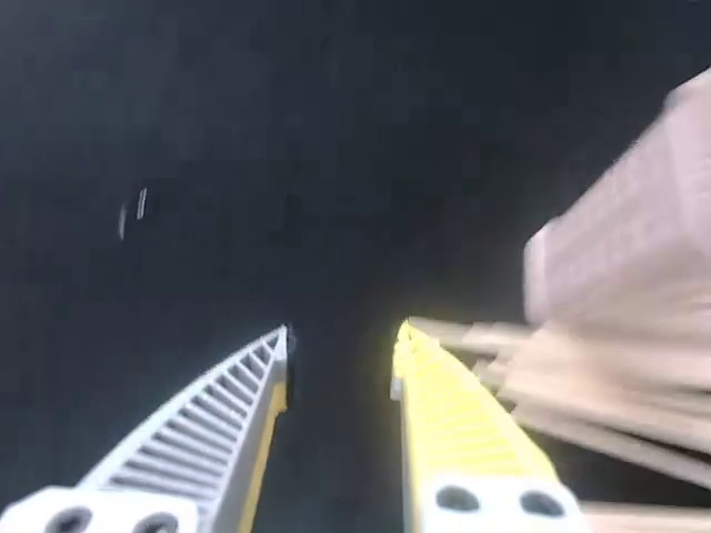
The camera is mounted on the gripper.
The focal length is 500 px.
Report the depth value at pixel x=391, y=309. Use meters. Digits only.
0.292
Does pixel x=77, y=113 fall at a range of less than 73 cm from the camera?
yes
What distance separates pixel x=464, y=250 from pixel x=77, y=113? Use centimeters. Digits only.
26.5
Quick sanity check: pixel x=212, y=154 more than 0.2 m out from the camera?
yes
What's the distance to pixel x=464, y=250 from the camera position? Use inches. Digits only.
11.9
